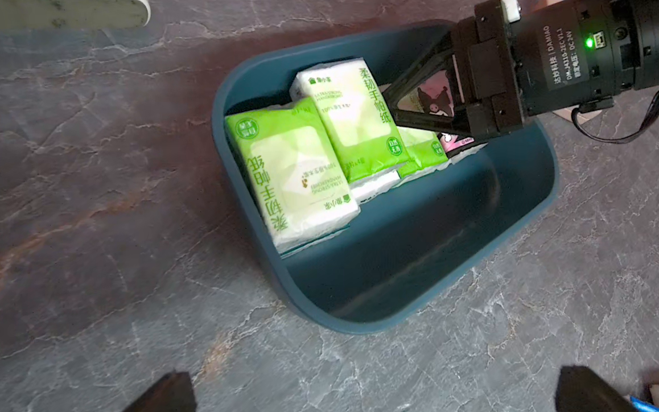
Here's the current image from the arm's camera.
depth at point (485, 363) (mm):
284
more distant of the green light at (589, 41) / point (343, 395):
point (343, 395)
point (129, 202) camera range (mm):
245
point (482, 152)-point (243, 357) closer to camera:
point (243, 357)
point (215, 227) depth (from camera) (mm):
256
